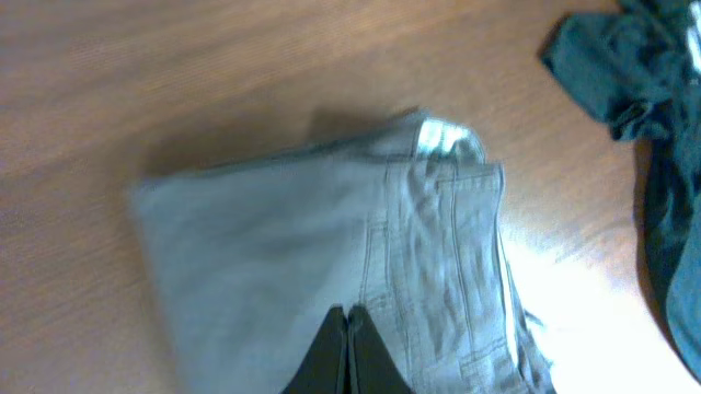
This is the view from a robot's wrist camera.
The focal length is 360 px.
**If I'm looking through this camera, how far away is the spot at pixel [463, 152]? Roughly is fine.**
Approximately 31 centimetres.

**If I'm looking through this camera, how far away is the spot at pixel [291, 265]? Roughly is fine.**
Approximately 25 centimetres.

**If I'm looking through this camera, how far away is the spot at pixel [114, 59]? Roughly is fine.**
Approximately 24 centimetres.

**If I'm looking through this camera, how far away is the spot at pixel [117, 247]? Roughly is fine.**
Approximately 24 centimetres.

